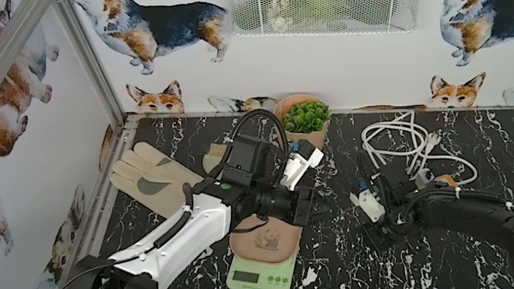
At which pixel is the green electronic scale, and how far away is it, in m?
(244, 276), 0.920 m
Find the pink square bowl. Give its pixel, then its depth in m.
(260, 238), 0.952 m
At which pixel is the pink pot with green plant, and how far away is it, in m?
(302, 116), 1.044 m
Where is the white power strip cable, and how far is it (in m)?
(401, 145), 1.173 m
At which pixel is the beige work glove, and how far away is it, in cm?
(147, 175), 109.0 cm
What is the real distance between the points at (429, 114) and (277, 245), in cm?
58.5
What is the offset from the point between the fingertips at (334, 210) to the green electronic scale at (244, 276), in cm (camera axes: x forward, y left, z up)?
9.9, 18.1, -15.0
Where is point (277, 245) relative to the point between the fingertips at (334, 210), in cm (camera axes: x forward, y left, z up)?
12.4, 11.5, -9.1
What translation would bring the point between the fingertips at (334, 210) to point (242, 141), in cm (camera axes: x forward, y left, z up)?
-11.9, 15.1, 12.5
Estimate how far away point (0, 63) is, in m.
0.767
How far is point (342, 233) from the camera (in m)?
1.004
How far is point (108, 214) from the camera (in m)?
1.053
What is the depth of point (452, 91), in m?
1.238
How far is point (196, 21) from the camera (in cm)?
106.0
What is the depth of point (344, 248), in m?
0.974
